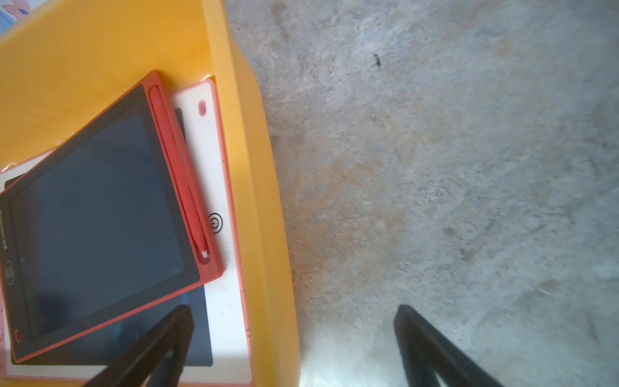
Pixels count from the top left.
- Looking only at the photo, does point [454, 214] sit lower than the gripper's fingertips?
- no
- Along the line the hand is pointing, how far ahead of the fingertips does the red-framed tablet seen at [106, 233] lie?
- 6.7cm
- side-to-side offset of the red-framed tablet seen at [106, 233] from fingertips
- left 14.2cm
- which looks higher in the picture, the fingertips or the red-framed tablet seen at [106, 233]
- the red-framed tablet seen at [106, 233]
